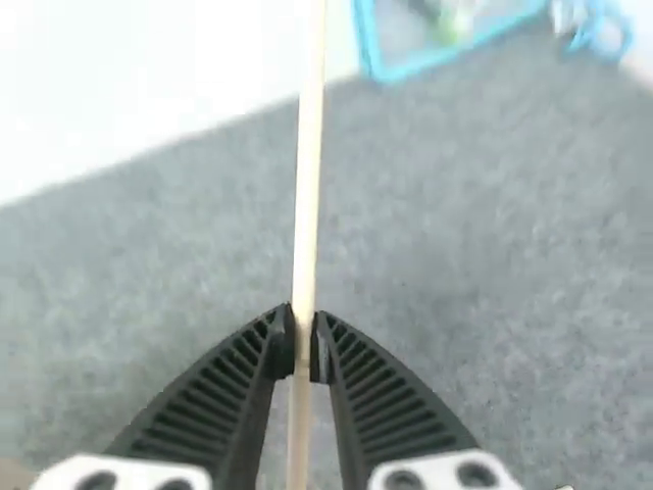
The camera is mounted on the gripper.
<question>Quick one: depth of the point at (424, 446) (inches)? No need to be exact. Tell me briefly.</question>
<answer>Looks like 3 in.</answer>
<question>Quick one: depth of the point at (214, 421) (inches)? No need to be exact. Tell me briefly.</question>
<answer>Looks like 3 in.</answer>
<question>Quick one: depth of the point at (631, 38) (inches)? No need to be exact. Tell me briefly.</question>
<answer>Looks like 17 in.</answer>
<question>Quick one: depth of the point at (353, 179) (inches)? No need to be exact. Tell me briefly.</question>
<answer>Looks like 16 in.</answer>
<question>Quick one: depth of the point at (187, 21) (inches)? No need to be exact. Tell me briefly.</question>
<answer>Looks like 15 in.</answer>
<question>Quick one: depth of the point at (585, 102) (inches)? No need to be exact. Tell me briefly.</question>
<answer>Looks like 16 in.</answer>
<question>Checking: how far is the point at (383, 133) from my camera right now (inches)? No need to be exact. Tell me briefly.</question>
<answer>It's about 17 in away.</answer>
